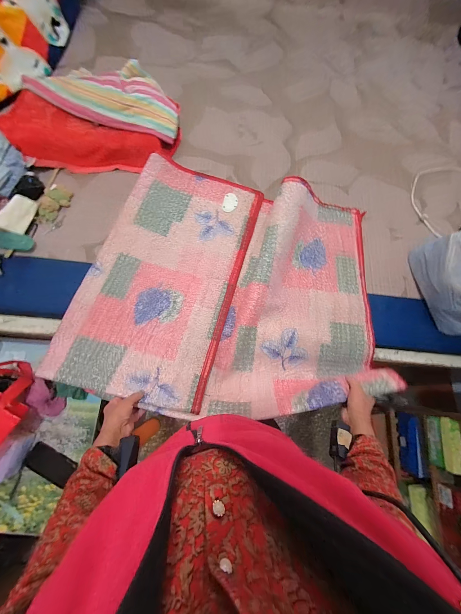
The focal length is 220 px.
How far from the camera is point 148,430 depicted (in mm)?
1252

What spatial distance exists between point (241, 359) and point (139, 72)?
3.771ft

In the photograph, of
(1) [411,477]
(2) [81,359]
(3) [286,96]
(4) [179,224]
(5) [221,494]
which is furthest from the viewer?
(3) [286,96]

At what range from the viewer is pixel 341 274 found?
31.19 inches

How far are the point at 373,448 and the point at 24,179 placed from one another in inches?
53.15

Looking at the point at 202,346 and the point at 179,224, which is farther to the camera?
the point at 179,224

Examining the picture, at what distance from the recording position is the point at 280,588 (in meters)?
0.153

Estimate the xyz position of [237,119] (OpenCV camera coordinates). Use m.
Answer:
(0.032, -0.849, 0.996)

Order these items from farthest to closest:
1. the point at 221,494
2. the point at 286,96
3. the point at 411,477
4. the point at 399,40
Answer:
the point at 399,40, the point at 286,96, the point at 411,477, the point at 221,494

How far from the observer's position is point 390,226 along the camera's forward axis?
0.871m

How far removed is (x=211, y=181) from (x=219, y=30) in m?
1.047

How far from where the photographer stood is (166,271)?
2.476 feet

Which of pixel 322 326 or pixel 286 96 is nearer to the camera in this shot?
pixel 322 326

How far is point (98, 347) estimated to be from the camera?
2.139 ft

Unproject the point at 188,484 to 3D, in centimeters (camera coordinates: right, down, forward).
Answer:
(-4.2, 17.8, 22.1)

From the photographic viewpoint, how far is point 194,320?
2.288 ft

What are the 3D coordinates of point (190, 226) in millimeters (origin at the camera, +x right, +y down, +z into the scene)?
(-147, -295, 809)

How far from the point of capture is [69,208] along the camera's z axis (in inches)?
32.64

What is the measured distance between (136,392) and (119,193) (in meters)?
0.755

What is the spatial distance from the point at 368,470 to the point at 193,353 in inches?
18.96

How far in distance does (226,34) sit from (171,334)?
1640mm

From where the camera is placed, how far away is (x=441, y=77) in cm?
115.8

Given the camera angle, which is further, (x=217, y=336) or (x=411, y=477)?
(x=411, y=477)
